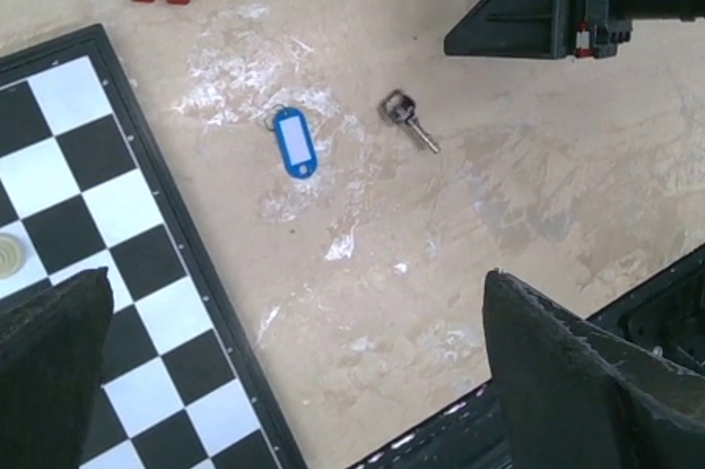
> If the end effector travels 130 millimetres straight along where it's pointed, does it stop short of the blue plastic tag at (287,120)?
Yep.
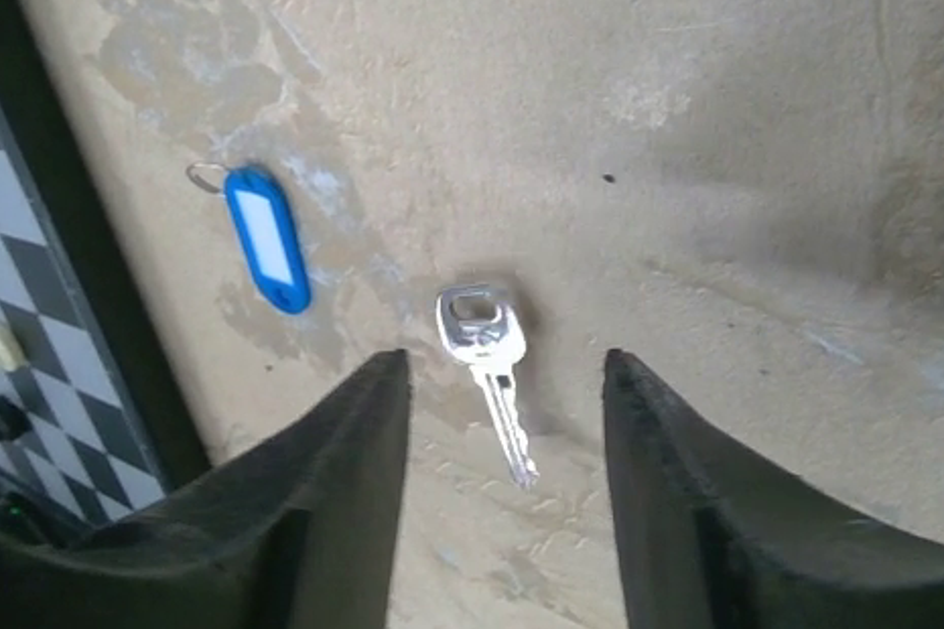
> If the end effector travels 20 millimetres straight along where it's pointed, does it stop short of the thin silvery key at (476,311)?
Yep.
